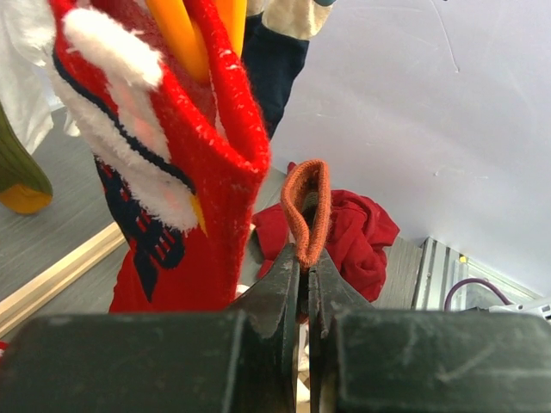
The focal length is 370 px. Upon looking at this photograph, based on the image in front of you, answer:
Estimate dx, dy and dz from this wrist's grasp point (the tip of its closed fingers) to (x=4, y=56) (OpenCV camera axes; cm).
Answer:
(-27.0, -16.3, 23.1)

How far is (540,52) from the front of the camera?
0.49m

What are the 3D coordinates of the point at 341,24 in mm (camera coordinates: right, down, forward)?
(106, -291, 586)

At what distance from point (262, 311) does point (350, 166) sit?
663 millimetres

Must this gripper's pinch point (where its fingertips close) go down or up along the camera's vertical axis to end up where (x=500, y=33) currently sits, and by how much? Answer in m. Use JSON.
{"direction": "up", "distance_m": 0.263}

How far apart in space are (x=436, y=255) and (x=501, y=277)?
0.478 ft

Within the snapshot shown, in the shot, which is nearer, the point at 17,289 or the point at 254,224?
the point at 17,289

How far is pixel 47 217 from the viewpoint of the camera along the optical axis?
1.753ft

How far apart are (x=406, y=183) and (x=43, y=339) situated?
70.9cm

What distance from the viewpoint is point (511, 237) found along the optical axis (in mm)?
656

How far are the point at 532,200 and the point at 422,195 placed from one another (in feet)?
0.61

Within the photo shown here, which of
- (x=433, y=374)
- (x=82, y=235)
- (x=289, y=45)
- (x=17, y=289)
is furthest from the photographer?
(x=82, y=235)

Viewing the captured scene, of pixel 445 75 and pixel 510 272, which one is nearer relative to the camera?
pixel 445 75

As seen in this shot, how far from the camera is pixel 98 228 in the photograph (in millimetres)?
545

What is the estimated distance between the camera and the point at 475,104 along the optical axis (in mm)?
561

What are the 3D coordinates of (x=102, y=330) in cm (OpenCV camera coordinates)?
(-1.5, 1.1, 3.5)

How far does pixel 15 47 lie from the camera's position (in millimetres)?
383

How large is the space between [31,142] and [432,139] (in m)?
0.58

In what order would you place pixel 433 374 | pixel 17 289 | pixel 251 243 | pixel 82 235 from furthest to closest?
pixel 251 243
pixel 82 235
pixel 17 289
pixel 433 374

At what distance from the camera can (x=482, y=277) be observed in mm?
692

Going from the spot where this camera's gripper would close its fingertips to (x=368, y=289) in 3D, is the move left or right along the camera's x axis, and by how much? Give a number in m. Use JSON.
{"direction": "right", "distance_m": 0.130}

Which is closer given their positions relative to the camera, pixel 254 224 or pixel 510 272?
pixel 254 224

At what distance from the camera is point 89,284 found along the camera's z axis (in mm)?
483

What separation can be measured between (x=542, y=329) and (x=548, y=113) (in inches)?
25.26

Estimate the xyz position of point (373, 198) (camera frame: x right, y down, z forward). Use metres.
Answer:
(0.198, -0.017, 0.738)

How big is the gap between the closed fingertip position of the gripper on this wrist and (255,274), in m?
0.42

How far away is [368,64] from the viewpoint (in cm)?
60.1
